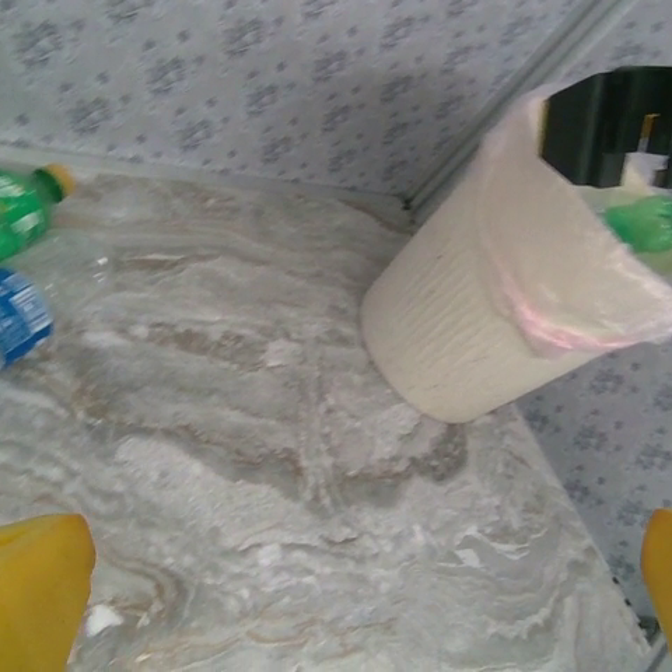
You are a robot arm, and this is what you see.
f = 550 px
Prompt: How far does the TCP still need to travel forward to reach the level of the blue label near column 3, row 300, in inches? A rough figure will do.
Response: About 11 inches

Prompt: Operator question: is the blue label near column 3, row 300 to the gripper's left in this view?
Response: Yes

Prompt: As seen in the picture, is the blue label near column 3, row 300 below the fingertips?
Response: No

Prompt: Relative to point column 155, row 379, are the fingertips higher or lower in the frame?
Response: Lower

